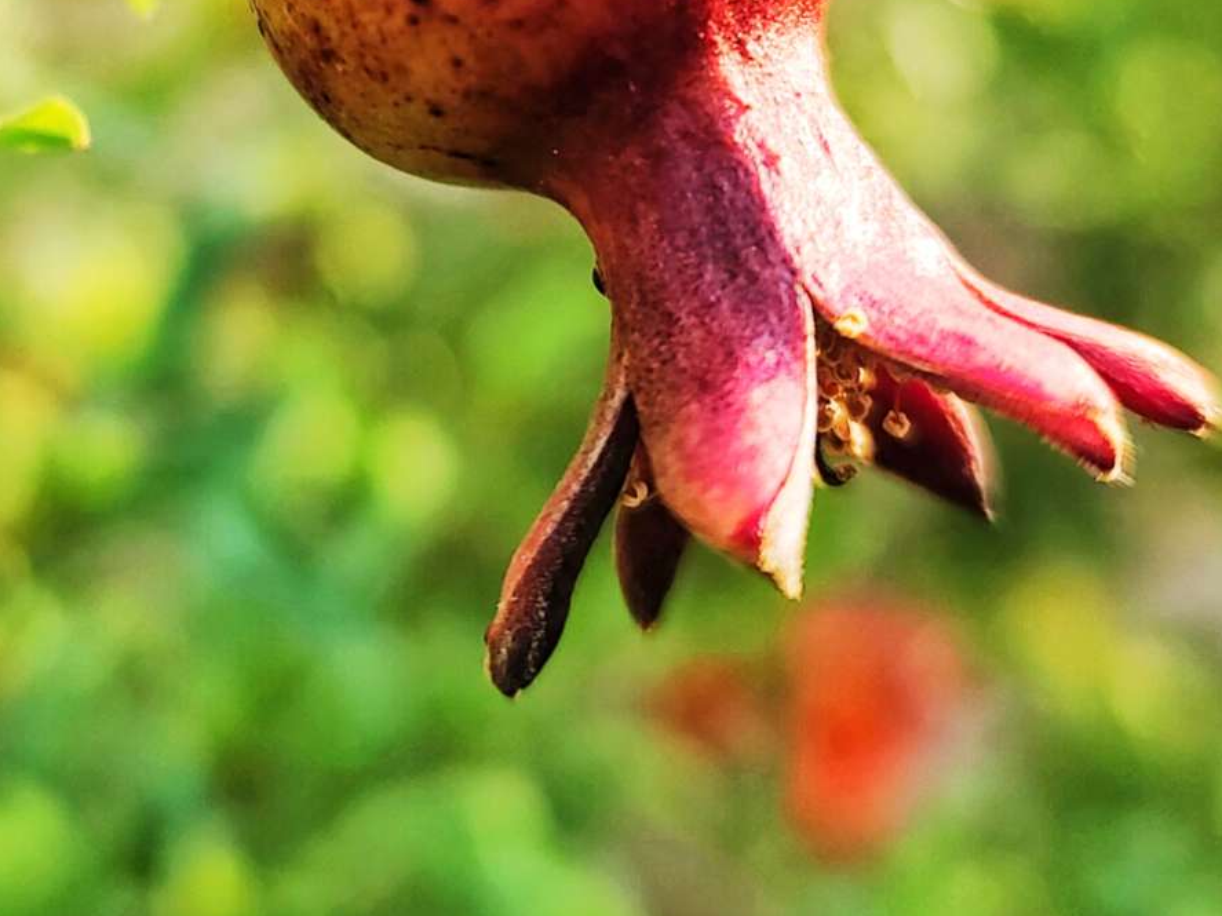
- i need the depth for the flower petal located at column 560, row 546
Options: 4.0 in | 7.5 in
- 7.5 in
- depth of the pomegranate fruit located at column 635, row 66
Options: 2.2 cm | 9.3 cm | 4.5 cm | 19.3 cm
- 19.3 cm
